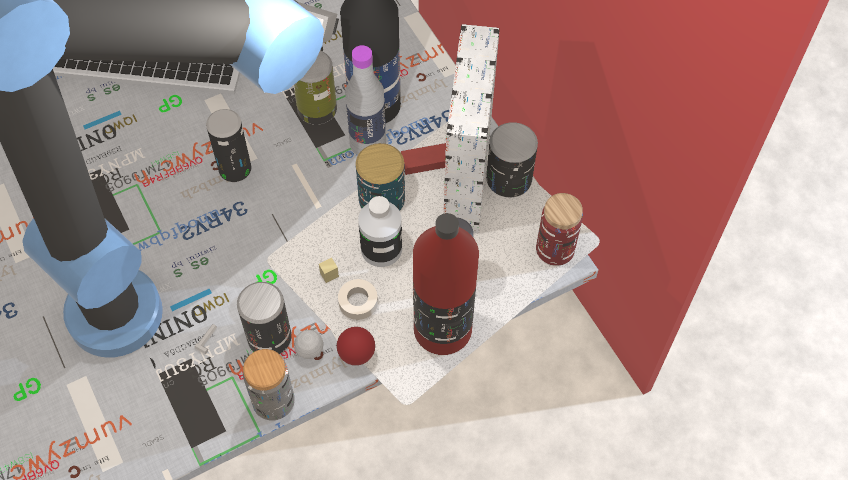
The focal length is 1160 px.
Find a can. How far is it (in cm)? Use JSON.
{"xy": [511, 159], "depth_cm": 175.8}
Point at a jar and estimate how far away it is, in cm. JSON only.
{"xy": [559, 229], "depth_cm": 169.7}
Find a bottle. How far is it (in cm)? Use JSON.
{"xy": [364, 103], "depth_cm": 176.5}
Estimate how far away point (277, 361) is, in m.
1.57
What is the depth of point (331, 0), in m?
2.06
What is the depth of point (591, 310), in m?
2.57
